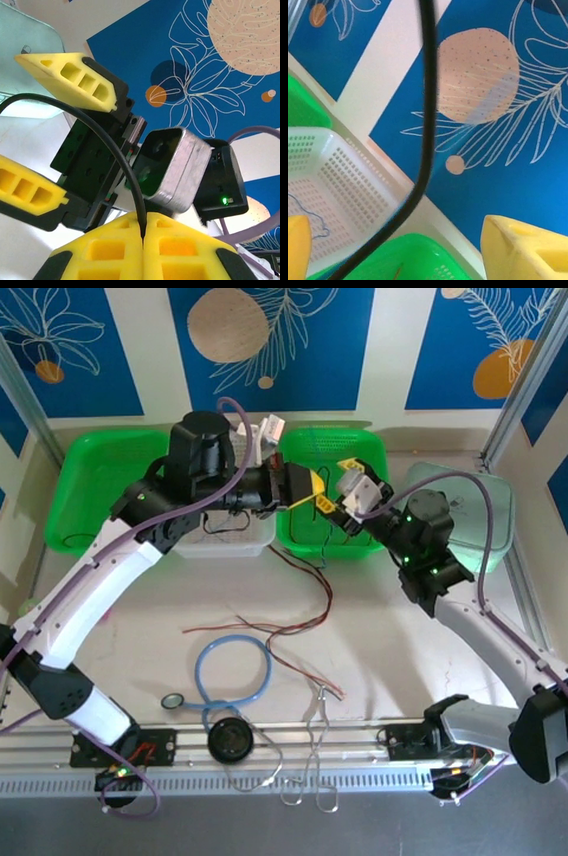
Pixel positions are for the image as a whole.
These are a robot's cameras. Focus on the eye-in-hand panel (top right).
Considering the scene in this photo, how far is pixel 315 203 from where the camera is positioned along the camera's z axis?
0.562 meters

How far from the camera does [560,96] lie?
1.526ft

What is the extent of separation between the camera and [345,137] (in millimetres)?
679

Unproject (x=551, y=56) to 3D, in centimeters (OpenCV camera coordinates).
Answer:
(18.4, -12.6, 46.7)

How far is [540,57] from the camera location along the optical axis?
0.474 m

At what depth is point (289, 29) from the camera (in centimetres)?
74.8

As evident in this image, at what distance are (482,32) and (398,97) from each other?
0.659 feet

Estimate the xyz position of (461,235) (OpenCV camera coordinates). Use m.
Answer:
(0.058, 0.169, 0.554)

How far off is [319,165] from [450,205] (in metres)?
0.281

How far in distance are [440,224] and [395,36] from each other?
0.379 m

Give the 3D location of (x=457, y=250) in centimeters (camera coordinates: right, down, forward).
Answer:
(5.2, 19.8, 55.8)

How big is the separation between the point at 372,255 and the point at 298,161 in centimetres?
26.1

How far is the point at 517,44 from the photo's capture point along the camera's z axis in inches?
19.25

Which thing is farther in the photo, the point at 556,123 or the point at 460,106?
the point at 460,106

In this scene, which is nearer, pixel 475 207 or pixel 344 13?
pixel 475 207

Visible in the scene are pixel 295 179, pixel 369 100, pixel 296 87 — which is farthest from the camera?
pixel 296 87

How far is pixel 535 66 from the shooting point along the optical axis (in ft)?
1.569

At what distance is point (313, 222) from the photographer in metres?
0.525

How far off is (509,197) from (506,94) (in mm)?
167

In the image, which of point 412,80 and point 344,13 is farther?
point 344,13

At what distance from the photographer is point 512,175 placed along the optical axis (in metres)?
0.505

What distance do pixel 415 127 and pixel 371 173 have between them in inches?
4.85

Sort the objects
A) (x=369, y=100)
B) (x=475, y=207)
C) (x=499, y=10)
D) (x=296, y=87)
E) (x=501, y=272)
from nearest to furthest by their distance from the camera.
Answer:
(x=501, y=272) → (x=499, y=10) → (x=475, y=207) → (x=369, y=100) → (x=296, y=87)
